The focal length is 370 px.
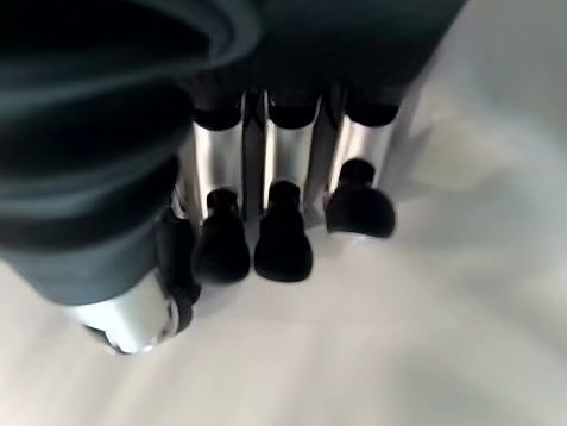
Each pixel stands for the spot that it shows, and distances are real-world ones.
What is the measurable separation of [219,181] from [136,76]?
0.217ft

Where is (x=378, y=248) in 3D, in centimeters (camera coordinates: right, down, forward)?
(4.7, 1.8, 19.6)

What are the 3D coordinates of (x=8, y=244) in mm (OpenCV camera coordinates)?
(-48, 5, 61)

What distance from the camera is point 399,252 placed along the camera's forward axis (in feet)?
0.644

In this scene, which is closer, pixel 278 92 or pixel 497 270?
pixel 278 92

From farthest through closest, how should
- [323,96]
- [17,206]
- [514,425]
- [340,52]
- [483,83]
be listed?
[483,83] → [514,425] → [323,96] → [340,52] → [17,206]

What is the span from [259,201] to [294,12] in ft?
0.220

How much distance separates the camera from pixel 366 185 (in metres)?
0.121

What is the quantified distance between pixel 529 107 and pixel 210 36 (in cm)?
19.3

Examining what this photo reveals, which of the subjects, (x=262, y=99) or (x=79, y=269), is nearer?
(x=79, y=269)

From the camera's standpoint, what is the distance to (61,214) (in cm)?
6.1

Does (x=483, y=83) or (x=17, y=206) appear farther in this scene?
(x=483, y=83)

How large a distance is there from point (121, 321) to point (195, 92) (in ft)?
0.202

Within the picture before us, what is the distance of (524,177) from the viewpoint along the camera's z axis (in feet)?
0.659

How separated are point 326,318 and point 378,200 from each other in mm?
93

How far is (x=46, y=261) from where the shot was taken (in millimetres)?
65

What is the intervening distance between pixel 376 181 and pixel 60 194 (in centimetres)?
9.5

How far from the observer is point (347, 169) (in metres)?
0.122

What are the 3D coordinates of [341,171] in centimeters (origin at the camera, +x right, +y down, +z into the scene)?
(1.7, -1.2, 12.3)

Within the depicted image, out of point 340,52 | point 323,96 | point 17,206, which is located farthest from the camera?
point 323,96

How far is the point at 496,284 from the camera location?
19.3 cm

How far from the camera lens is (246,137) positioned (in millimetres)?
120

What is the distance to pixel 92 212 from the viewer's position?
63 mm
